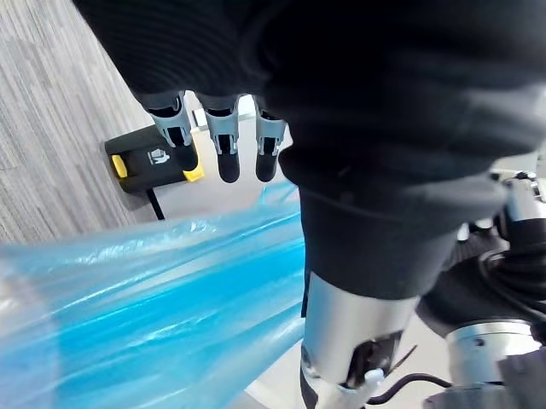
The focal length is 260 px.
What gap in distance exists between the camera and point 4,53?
797 mm

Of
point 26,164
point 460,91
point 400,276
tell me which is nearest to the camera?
point 460,91

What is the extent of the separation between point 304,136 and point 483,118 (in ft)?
0.120

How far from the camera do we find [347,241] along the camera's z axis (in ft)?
0.222

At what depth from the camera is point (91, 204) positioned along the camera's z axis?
3.316 ft

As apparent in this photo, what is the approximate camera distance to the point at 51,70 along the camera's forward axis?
975 mm

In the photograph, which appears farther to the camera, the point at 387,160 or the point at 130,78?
the point at 130,78

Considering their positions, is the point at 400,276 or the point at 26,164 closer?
the point at 400,276

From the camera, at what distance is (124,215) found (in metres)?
1.199

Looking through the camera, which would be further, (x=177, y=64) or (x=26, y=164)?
(x=26, y=164)

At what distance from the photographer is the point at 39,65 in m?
0.924

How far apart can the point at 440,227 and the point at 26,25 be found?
1.421 meters

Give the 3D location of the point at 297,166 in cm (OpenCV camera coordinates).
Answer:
(0.5, -1.2, 6.6)

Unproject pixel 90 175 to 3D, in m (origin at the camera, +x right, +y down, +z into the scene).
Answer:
(-0.755, -0.145, 1.043)

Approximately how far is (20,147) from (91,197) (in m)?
0.275

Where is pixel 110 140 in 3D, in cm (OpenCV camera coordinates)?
(-80.1, -34.1, 123.5)

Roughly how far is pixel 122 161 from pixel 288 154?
4.814ft

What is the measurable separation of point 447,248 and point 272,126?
114 millimetres

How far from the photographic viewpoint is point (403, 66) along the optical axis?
4.9cm

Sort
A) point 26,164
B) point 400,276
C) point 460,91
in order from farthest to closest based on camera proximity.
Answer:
point 26,164 → point 400,276 → point 460,91

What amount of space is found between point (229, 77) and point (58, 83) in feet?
4.350

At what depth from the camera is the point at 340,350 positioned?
0.295 feet

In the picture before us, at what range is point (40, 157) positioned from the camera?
2.785ft
